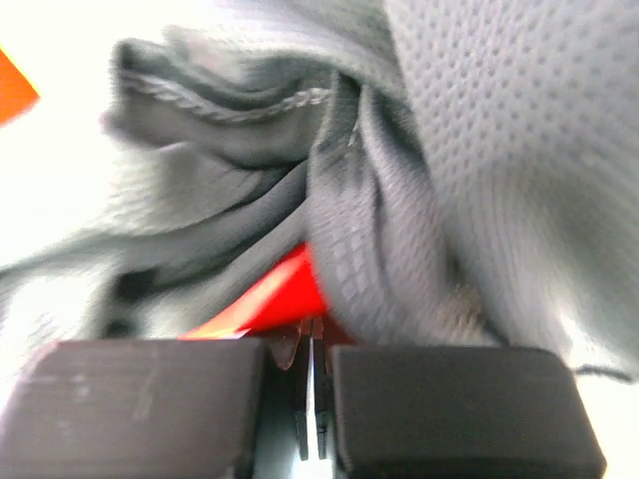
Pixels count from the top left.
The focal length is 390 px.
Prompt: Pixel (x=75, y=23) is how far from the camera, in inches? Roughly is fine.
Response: 4 inches

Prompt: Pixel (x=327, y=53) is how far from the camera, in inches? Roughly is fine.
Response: 2 inches

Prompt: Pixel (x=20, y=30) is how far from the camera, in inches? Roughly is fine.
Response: 5 inches

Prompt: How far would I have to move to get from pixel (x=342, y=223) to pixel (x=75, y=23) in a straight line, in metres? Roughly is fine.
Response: 0.11 metres

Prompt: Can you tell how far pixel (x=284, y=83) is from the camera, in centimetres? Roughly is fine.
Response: 6 centimetres

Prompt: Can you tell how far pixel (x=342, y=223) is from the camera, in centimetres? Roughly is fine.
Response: 6 centimetres

